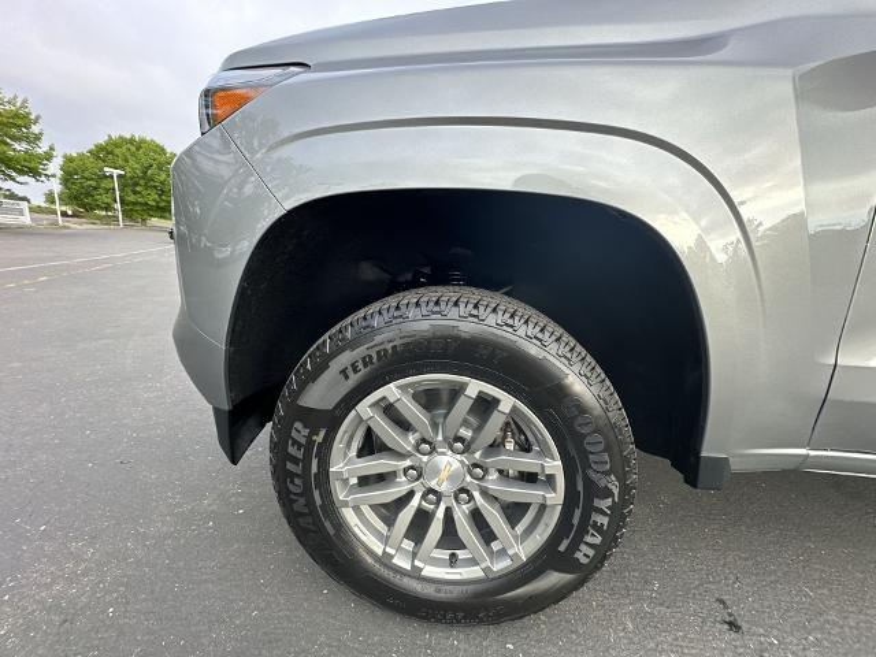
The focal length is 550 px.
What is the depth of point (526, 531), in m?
1.226
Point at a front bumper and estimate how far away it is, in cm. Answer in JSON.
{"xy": [214, 263], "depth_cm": 119.9}
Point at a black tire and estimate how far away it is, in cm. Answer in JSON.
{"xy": [494, 362], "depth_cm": 110.9}
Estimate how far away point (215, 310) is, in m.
1.230
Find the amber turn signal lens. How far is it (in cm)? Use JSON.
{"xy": [230, 101], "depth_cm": 119.5}
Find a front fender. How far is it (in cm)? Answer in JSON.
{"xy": [576, 177], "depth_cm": 103.2}
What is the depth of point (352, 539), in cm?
123.2
